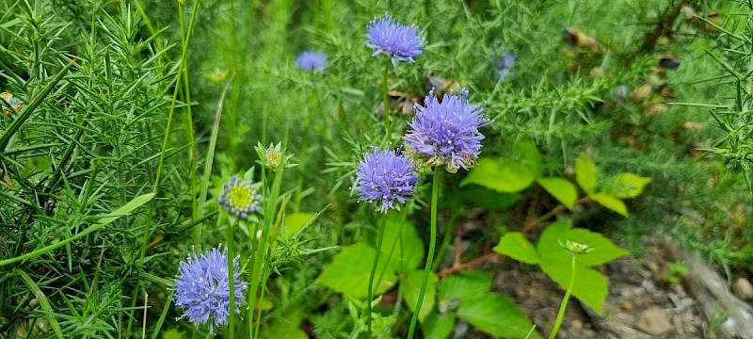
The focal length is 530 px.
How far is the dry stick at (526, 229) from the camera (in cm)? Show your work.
Edge pixels: (438, 272), (587, 200)
Actual size ≈ 8.2 cm
Size in pixels = sqrt((587 - 438)^2 + (272 - 200)^2) = 165 px
Distance = focal length * actual size / size in pixels = 530 * 8.2 / 165 = 26.3 cm
